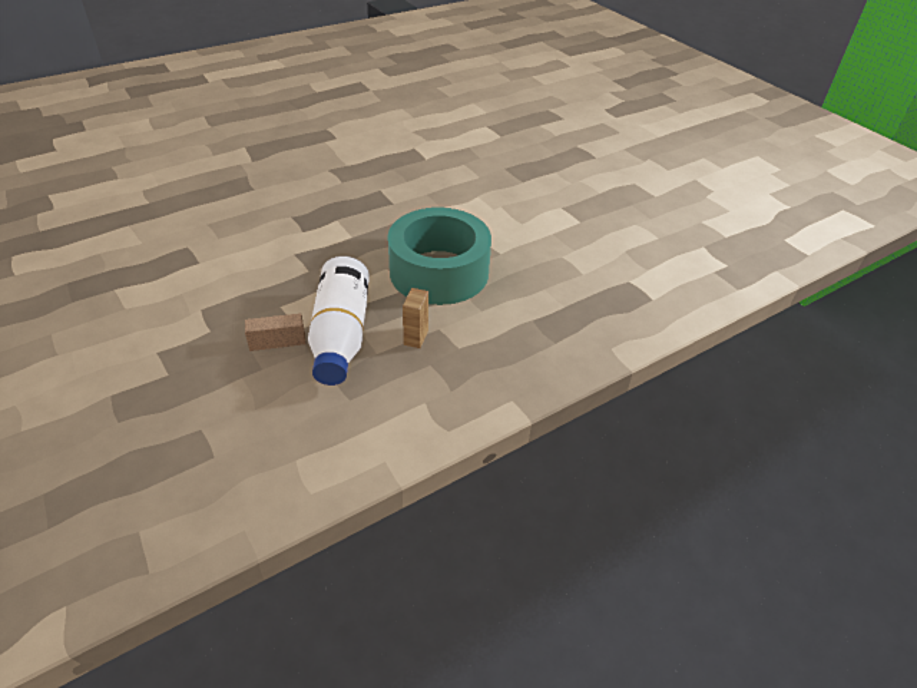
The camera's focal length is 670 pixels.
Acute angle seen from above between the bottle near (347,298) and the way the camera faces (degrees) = 3
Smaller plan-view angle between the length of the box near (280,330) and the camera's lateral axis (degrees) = 12
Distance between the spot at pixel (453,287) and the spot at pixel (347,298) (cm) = 11.4
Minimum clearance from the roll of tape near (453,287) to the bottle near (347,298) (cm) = 2.7
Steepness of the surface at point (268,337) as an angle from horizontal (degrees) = 89
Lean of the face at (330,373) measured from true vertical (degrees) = 0
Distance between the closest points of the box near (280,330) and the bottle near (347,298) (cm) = 0.8
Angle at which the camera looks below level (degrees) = 45
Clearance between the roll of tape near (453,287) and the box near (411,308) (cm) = 3.8
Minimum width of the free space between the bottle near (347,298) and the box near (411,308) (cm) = 3.8
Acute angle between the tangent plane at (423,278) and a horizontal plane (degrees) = 90
